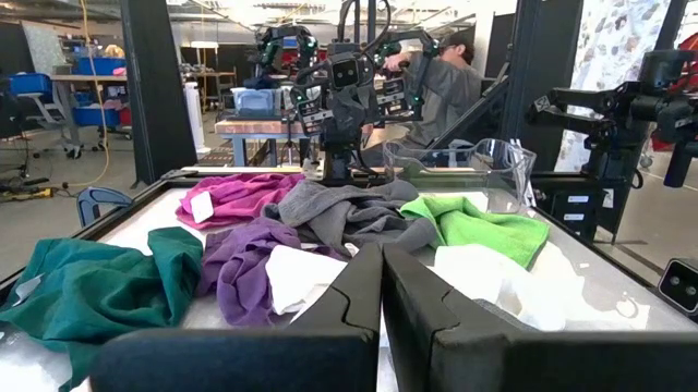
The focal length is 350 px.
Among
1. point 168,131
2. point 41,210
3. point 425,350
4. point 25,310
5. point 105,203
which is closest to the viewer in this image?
point 425,350

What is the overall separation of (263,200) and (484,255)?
0.380 metres

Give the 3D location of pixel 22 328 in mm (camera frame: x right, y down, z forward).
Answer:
(-301, 118, 320)

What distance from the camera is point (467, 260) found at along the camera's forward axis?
1.169 ft

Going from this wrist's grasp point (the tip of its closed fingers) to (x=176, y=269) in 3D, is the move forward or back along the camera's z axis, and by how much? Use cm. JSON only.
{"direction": "forward", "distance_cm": 24.4}

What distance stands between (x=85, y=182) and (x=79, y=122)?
138.9 cm

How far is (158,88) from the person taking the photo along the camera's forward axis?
319.5 centimetres

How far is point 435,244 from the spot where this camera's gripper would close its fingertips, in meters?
0.391

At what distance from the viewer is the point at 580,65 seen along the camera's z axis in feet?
8.811

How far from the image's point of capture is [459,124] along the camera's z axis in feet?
2.501

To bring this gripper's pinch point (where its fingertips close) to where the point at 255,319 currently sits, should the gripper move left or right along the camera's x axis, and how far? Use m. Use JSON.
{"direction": "left", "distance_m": 0.097}

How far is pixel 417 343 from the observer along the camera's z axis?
7.0 centimetres

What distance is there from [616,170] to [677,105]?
0.266m

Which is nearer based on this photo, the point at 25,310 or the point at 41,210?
the point at 25,310

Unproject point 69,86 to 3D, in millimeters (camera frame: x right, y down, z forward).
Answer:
(-3357, -1338, 4153)

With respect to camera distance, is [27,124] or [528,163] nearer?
[528,163]

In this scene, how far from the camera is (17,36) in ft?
12.152

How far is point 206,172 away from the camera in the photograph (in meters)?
0.830

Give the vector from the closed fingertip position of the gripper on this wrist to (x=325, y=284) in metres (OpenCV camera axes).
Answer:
(-0.035, 0.062, 0.224)

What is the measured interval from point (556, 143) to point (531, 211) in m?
2.526

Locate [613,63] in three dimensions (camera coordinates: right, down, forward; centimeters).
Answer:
(177.3, -91.8, 236.6)

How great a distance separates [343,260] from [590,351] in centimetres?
42.3

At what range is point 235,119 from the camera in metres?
1.890

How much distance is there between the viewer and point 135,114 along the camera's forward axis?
3.184 meters

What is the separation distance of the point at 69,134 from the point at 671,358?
5.585m

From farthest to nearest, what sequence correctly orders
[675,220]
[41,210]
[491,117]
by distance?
[41,210], [675,220], [491,117]

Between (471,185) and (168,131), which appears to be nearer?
(471,185)
